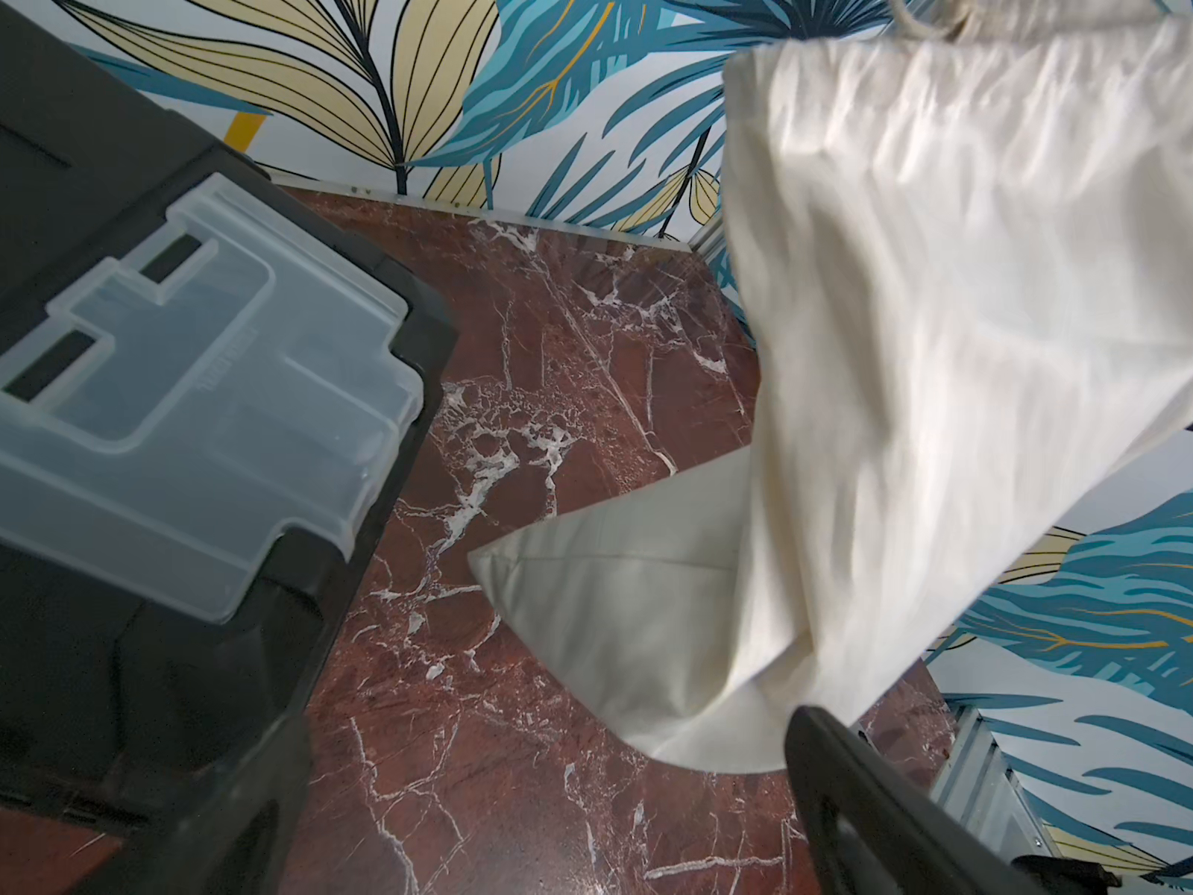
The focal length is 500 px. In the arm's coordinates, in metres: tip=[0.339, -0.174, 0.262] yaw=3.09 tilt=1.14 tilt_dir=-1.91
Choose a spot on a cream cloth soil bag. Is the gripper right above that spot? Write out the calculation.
Cream cloth soil bag: pixel (997, 206)
Spot straight below the gripper: (300, 777)
Error right in the image ~ 0.062 m
Error up in the image ~ 0.092 m
Image right, in the arm's axes = (cos(yaw), sin(yaw)) = (cos(3.09), sin(3.09)) = (-0.999, 0.052)
Image up, in the arm's axes = (-sin(yaw), cos(yaw)) = (-0.052, -0.999)
Move = error right * image right + error up * image up = 0.062 * (-0.999, 0.052) + 0.092 * (-0.052, -0.999) = (-0.067, -0.089) m
Goal = tip + move = (0.339, -0.174) + (-0.067, -0.089) = (0.272, -0.263) m
Length of the move = sqrt((-0.067)**2 + (-0.089)**2) = 0.111 m
Lined up (within 0.02 m)? 0.111 >= 0.02, so no
